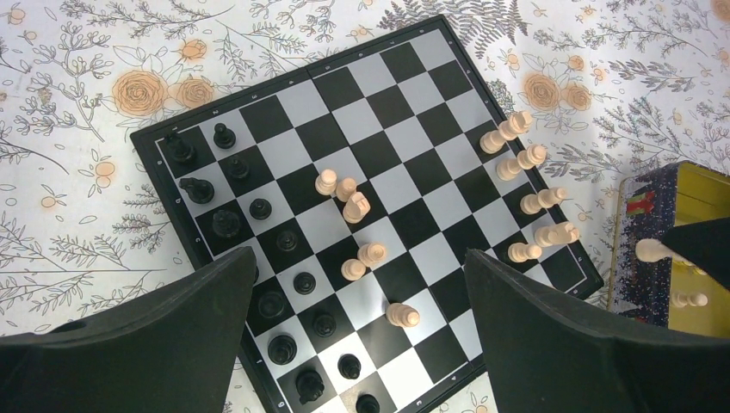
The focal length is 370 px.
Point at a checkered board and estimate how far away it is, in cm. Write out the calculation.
Position in the image: (379, 115)
Opposite edges: (296, 71), (455, 389)
Apparent span = sqrt((455 - 296)**2 + (389 - 71)**2) = 356 px
Real span ~ 27.6 cm
Distance from the camera = focal length * real span / apparent span = 370 * 27.6 / 356 = 28.7 cm
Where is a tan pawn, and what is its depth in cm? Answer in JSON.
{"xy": [401, 314], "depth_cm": 24.5}
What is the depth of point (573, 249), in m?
0.32
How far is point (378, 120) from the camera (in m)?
0.30
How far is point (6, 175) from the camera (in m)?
0.26
